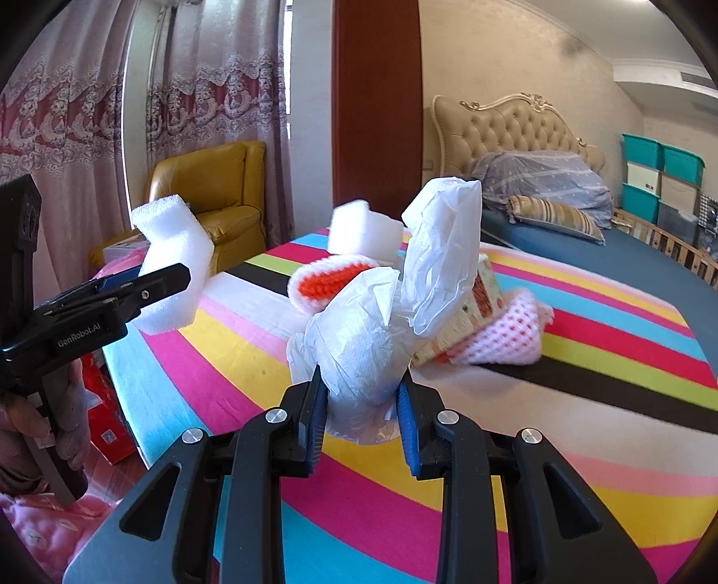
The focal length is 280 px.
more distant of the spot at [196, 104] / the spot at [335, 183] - the spot at [196, 104]
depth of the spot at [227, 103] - 53.6 inches
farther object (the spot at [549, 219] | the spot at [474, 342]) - the spot at [549, 219]
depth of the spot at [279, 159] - 62.1 inches
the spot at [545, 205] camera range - 44.6 inches
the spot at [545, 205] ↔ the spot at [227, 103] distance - 79.9 inches
